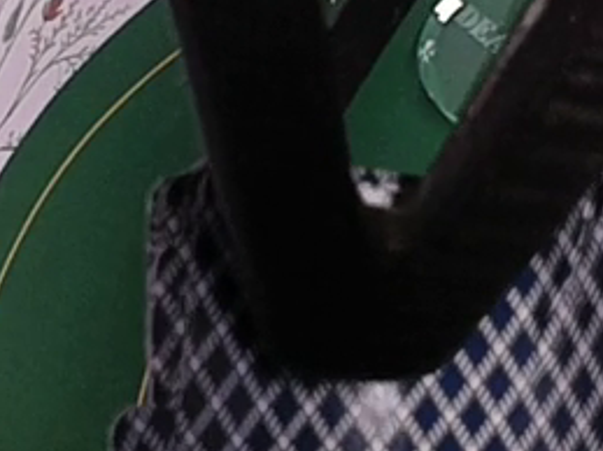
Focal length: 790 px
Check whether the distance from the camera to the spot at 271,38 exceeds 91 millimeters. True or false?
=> False.
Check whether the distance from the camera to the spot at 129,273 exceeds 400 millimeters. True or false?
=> False.
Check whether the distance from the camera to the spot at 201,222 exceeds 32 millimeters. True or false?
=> True.
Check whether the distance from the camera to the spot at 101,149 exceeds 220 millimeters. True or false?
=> True.
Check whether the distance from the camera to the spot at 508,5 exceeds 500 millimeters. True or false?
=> False.
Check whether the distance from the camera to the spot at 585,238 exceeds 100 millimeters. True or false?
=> False.
